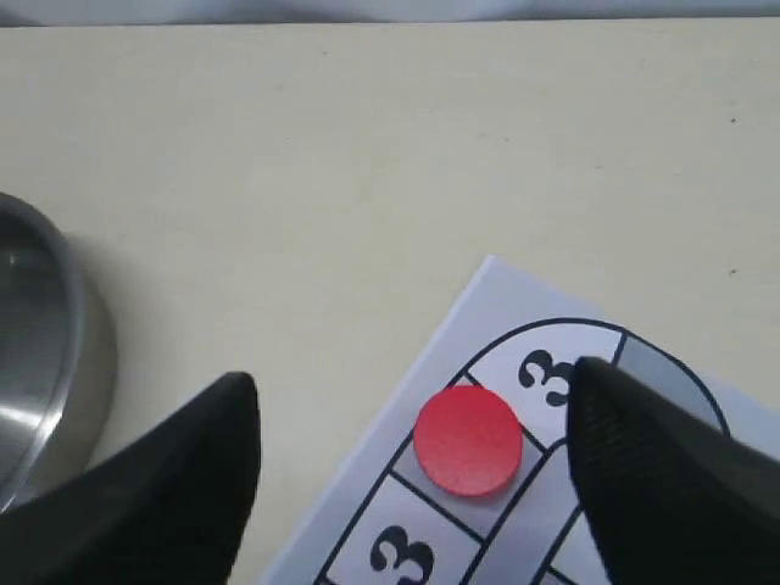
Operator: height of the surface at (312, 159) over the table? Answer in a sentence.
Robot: Measured up from the table, the surface at (312, 159) is at 0.0 cm.
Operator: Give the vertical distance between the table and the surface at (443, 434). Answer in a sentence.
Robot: Relative to the table, the height of the surface at (443, 434) is 5.4 cm.
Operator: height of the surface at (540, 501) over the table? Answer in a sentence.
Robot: Measured up from the table, the surface at (540, 501) is at 0.0 cm.
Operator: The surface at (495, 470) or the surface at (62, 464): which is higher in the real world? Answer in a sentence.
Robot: The one that's higher is the surface at (495, 470).
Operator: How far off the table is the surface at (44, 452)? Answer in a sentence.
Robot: Measured up from the table, the surface at (44, 452) is at 4.2 cm.
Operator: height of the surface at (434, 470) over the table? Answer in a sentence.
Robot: Measured up from the table, the surface at (434, 470) is at 5.4 cm.
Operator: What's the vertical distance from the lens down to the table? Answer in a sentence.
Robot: The lens's height over the table is 24.7 cm.
